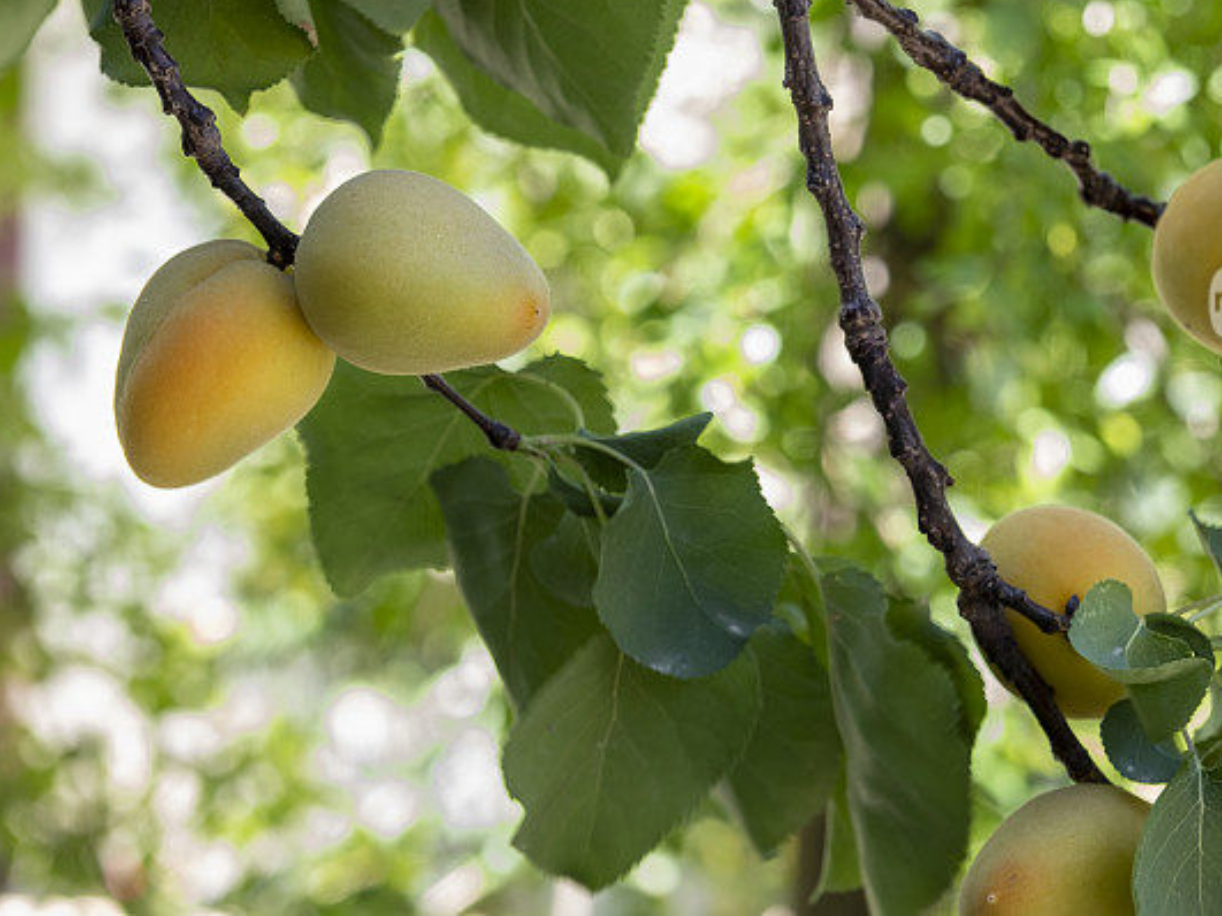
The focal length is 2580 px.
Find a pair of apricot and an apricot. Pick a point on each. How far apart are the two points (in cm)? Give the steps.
Pair of apricot: at (314, 314), depth ≈ 48.0 cm
Apricot: at (415, 277), depth ≈ 47.8 cm
Offset across the image ≈ 2.0 cm
Depth offset = 48.0 - 47.8 = 0.2 cm
Distance = √(offset across the image² + depth offset²) = √(2.0² + 0.2²) = 2.0 cm
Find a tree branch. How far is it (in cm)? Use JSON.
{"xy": [1050, 136], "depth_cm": 56.7}
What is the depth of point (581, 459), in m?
0.549
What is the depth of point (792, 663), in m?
0.560
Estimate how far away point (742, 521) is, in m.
0.518
